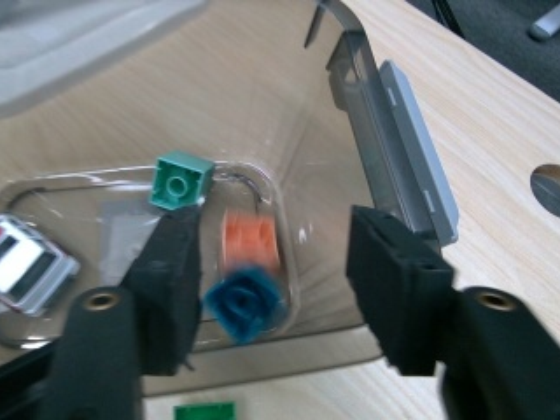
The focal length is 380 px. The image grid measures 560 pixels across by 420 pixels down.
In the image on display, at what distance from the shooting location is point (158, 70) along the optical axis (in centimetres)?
30.2

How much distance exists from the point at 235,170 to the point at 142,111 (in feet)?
0.29

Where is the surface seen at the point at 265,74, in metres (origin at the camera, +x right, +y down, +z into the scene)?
(-0.013, -0.113, 0.318)

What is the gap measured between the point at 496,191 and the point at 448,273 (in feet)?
0.90

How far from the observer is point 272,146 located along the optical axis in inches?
11.43

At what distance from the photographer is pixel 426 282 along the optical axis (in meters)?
0.07

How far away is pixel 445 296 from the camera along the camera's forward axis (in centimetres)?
7.3

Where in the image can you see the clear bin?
[387, 114]

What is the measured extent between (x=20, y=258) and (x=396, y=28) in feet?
1.19

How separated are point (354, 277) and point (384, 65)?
0.417 ft

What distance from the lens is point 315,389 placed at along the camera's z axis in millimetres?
227

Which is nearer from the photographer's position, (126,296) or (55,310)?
(126,296)

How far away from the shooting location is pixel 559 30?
1434 millimetres

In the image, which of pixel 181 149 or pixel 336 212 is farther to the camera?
pixel 181 149

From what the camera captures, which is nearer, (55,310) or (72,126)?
(55,310)

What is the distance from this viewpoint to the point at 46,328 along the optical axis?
211 mm

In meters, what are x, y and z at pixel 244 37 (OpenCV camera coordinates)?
(-0.032, -0.152, 0.332)

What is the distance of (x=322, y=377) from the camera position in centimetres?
23.0
